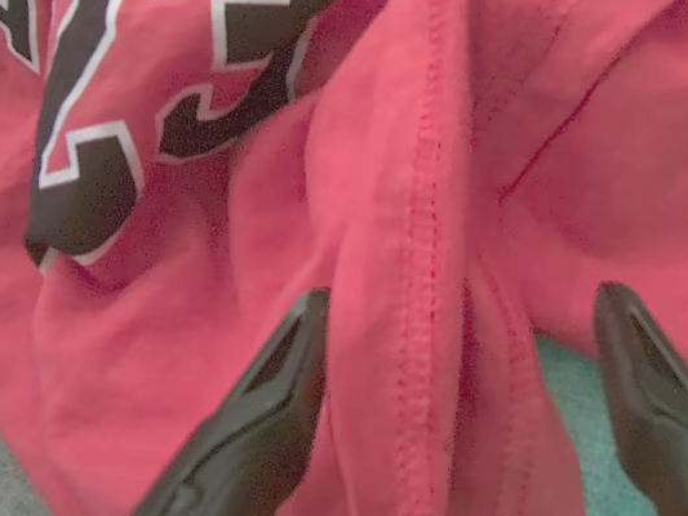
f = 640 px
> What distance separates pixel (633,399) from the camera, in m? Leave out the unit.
0.079
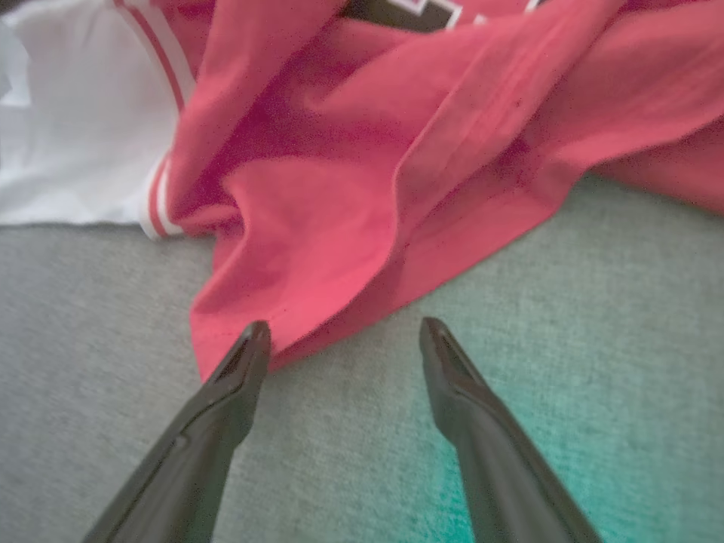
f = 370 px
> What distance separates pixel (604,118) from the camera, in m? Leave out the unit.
0.122
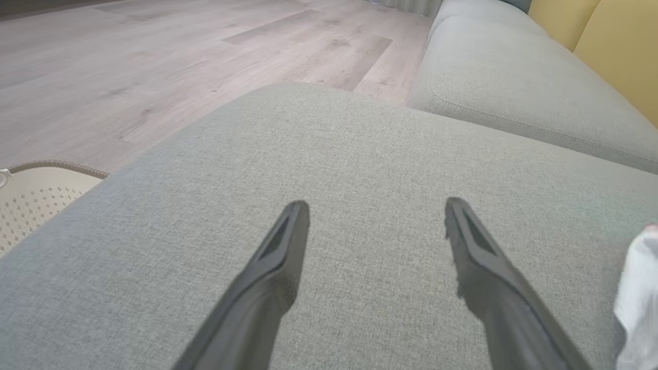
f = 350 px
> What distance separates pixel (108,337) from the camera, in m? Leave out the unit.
0.205
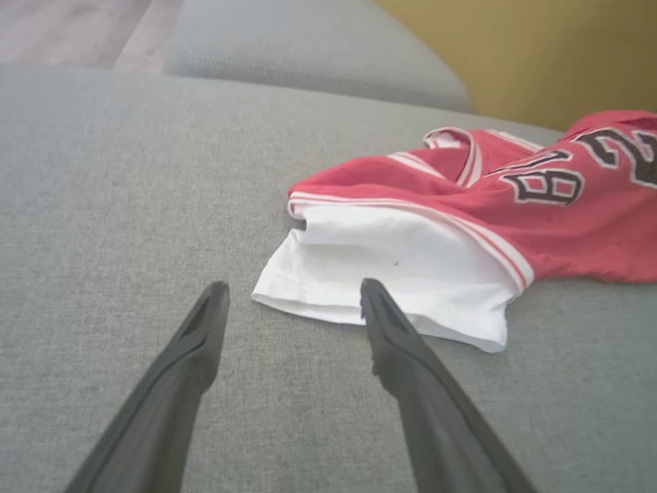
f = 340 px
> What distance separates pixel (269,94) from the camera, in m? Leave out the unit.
0.350
